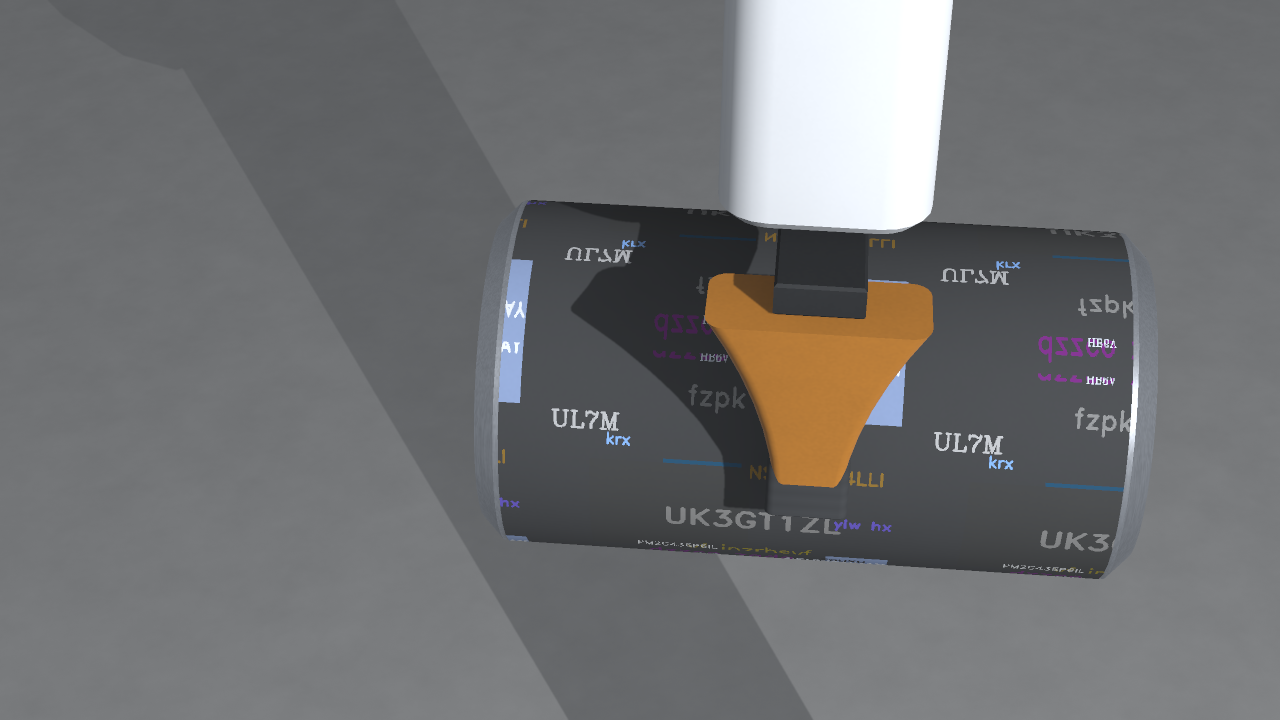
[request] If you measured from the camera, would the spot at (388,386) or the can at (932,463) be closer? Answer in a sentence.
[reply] Of the spot at (388,386) and the can at (932,463), the one in front from the camera's view is the can at (932,463).
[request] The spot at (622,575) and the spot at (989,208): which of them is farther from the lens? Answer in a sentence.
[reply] Checking the spot at (622,575) against the spot at (989,208), the farther from the camera turns out to be the spot at (989,208).
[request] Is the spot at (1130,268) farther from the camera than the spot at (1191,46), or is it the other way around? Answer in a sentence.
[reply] When the spot at (1130,268) and the spot at (1191,46) are compared by camera distance, the farther is the spot at (1191,46).
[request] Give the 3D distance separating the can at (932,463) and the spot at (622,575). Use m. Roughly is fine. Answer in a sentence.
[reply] Measured in 3D, the distance from the can at (932,463) to the spot at (622,575) is 1.7 m.
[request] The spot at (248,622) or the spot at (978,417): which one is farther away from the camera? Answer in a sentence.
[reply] Of the spot at (248,622) and the spot at (978,417), the one sitting further away is the spot at (248,622).
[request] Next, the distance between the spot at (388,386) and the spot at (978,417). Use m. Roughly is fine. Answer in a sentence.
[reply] The real-world distance between the spot at (388,386) and the spot at (978,417) is approximately 2.0 m.
